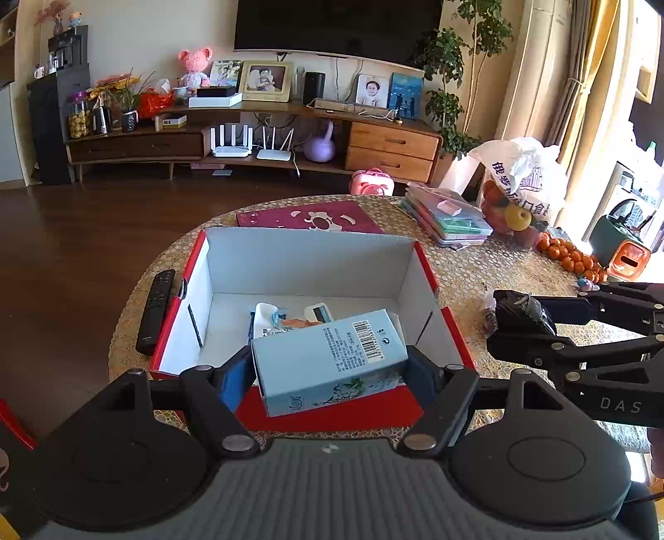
closer to camera (the black remote near (156, 312) vs the light blue carton near (328, 362))	The light blue carton
measured depth of the maroon case near (307, 218)	58 centimetres
the surface at (466, 312) camera distance	47 centimetres
depth at the surface at (452, 169)	166 centimetres
est. distance the light blue carton near (328, 362) to the maroon case near (307, 218)	48 centimetres
the surface at (249, 53) minus the surface at (462, 25) depth	30 centimetres
which nearer the surface at (543, 140) or the surface at (121, 281)	The surface at (121, 281)
direct distance the surface at (425, 17)–the surface at (452, 169)	98 centimetres
